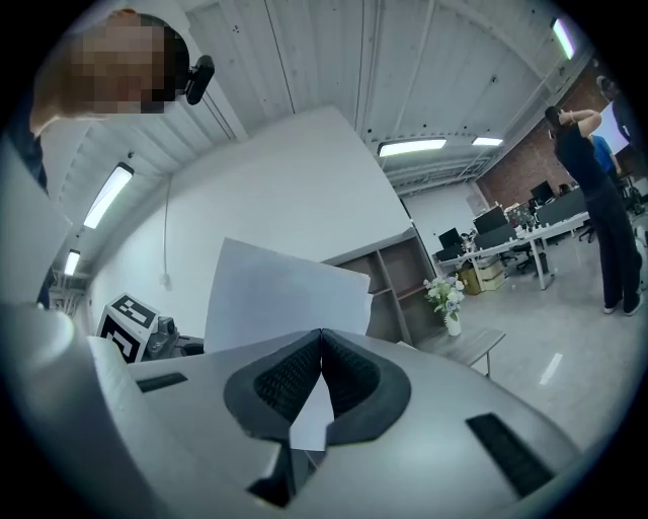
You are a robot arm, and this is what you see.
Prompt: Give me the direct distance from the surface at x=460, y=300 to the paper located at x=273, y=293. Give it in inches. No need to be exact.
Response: 28 inches.

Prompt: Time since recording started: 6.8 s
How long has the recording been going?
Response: The recording has been going for 6.8 seconds.

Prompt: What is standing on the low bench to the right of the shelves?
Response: It is a white vase holding pale flowers and green leaves.

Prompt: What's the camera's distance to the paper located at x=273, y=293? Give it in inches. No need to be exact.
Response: 8 inches.

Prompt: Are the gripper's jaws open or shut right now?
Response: Closed, or nearly so

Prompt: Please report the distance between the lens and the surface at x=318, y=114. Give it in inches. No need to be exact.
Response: 48 inches.

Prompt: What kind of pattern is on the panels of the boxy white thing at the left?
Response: It has black and white blocky square markings, like a printed code.

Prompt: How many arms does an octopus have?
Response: Eight arms

